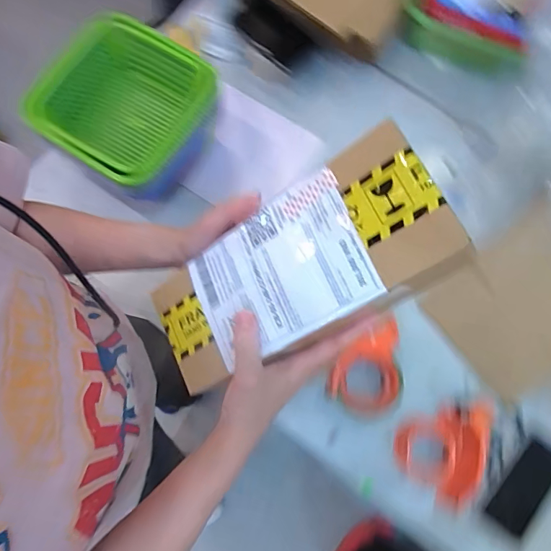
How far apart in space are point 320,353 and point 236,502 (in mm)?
1126

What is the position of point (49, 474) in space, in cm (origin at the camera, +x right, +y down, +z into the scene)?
(-13.9, 12.3, 24.9)

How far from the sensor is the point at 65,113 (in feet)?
2.079

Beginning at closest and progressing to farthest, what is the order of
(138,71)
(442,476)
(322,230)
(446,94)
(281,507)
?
(322,230) < (442,476) < (138,71) < (446,94) < (281,507)

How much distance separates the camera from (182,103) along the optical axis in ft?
2.096

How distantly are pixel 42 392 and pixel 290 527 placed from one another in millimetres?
1177

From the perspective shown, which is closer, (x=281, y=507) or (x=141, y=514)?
(x=141, y=514)

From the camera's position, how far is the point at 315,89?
2.555ft

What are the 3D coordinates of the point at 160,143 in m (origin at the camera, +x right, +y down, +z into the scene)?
(-0.165, -0.189, 0.601)

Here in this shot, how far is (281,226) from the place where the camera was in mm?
322

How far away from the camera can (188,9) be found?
0.766 metres

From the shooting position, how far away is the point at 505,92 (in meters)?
0.692

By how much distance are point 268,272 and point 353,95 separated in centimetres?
57.2

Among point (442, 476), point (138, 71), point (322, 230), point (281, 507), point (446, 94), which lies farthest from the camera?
point (281, 507)

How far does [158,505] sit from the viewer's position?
1.068 ft

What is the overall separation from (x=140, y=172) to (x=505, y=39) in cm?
58.3

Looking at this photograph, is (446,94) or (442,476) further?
(446,94)

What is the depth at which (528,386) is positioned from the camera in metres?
0.633

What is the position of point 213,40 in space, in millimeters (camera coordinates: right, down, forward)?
(-114, -426, 770)

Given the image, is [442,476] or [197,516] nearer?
[197,516]

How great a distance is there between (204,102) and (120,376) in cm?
44.0

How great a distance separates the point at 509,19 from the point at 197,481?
0.752 meters

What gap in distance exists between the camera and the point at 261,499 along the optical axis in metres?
1.250
